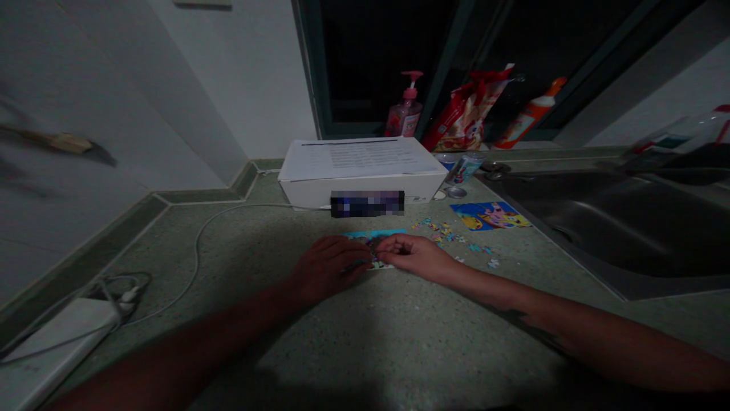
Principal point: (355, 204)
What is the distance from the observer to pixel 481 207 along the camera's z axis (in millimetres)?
448

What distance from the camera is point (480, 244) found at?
362 millimetres

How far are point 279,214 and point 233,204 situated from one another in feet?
0.429

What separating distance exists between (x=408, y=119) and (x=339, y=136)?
247mm

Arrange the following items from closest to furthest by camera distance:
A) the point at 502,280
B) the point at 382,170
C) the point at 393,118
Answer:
the point at 502,280, the point at 382,170, the point at 393,118

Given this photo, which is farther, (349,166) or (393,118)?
(393,118)

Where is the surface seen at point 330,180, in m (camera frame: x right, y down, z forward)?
(-0.050, -0.064, 0.353)

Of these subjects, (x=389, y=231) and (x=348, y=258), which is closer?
(x=348, y=258)

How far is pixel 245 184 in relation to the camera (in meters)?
0.491

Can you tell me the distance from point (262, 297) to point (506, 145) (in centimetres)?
88.0

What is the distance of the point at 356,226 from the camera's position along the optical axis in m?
0.396

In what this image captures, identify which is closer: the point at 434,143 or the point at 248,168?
the point at 248,168

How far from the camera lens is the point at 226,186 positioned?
431mm

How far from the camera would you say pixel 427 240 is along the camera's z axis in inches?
10.69

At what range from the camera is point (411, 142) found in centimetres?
47.3

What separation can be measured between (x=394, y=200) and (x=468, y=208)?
0.200 m

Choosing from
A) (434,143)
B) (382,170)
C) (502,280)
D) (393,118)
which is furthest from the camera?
(434,143)

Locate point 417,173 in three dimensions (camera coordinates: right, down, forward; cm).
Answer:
(12.6, -8.3, 35.9)

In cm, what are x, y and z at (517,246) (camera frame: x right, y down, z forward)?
(32.9, 11.2, 35.7)

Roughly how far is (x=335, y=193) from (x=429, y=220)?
0.230m

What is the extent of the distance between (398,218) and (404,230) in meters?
0.038

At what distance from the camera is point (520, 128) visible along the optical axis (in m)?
0.554

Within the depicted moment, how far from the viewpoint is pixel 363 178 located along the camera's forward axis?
0.354 meters
